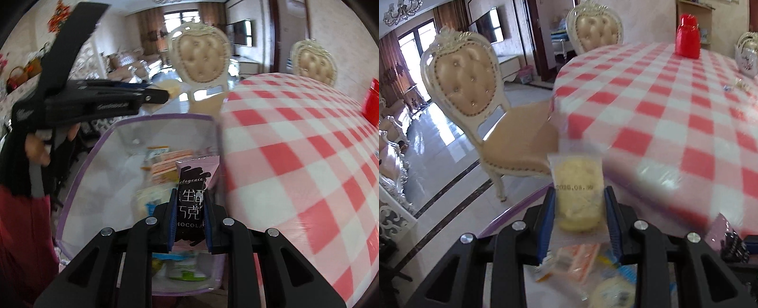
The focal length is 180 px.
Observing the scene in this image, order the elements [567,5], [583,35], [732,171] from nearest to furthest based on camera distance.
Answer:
[732,171], [583,35], [567,5]

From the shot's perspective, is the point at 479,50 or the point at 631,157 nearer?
the point at 631,157

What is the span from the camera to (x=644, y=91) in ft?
1.284

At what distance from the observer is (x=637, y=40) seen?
1.321 meters

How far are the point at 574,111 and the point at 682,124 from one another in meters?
0.219

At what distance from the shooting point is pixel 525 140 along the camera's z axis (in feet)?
2.623

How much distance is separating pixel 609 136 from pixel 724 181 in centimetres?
20.0

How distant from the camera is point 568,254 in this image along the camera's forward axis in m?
0.232

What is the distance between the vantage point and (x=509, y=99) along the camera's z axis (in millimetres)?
2456

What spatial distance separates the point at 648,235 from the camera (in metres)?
0.069

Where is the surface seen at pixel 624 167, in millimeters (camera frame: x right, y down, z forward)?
(76, 19, 236)

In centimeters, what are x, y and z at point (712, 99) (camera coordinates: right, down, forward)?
(37.4, -14.2, 33.7)

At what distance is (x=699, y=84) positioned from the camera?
0.409 meters

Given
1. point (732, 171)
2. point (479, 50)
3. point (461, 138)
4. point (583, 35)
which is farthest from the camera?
point (461, 138)

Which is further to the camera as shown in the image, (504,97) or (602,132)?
(504,97)

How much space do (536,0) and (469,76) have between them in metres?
2.168

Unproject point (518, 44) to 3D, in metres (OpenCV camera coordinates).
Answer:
(-0.891, -1.843, 2.542)

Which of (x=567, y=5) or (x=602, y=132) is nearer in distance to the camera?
(x=602, y=132)

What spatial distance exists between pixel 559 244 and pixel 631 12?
178.7 cm

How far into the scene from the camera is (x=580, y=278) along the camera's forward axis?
205 mm

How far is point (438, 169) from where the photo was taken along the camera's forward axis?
156.1cm

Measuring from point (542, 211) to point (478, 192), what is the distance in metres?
1.391

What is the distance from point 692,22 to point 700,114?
0.669 meters
